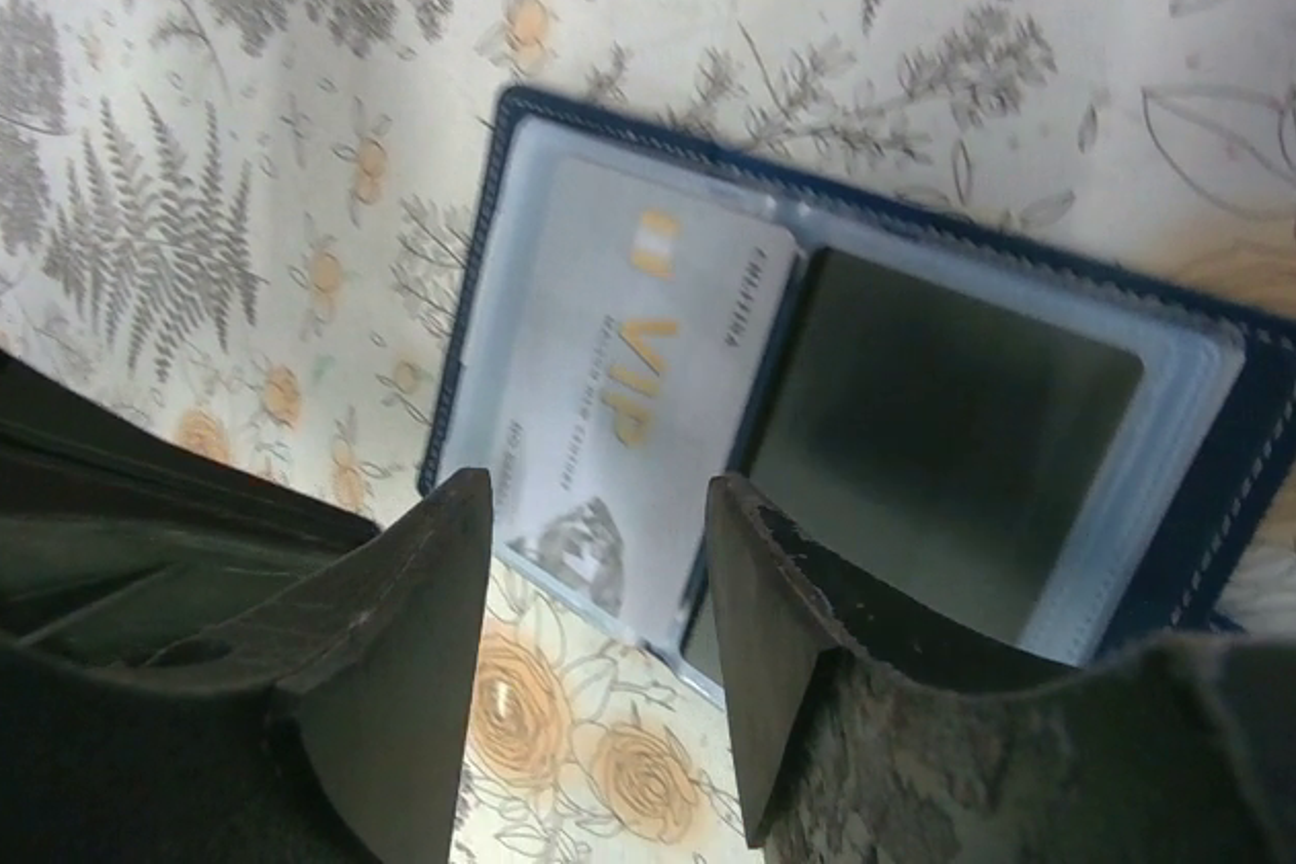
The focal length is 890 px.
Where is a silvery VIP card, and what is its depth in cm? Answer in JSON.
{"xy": [662, 269], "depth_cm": 16.8}
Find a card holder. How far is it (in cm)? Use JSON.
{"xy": [995, 403], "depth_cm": 13.5}
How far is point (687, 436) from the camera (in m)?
0.169
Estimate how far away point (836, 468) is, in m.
0.152
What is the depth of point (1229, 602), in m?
0.129
